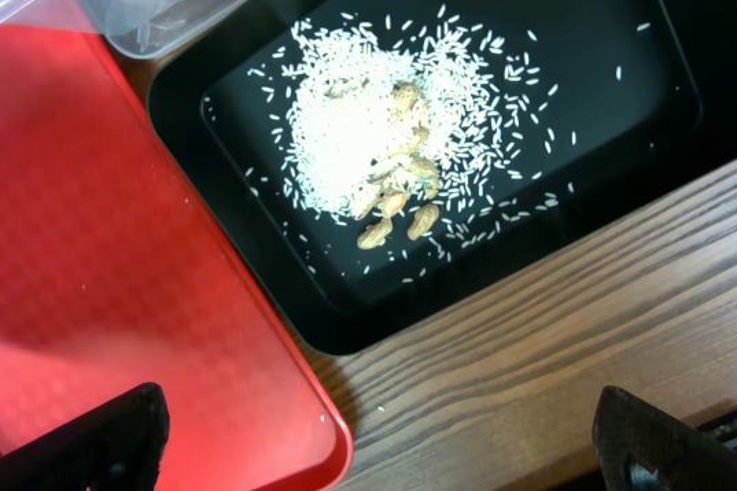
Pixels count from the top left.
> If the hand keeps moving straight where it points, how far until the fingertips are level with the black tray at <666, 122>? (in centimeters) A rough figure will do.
Around 18 cm.
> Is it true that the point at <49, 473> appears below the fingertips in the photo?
Yes.
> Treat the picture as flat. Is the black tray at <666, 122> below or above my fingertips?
Above.
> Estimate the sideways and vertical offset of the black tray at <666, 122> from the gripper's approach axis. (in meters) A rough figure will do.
Right 0.16 m, up 0.03 m.
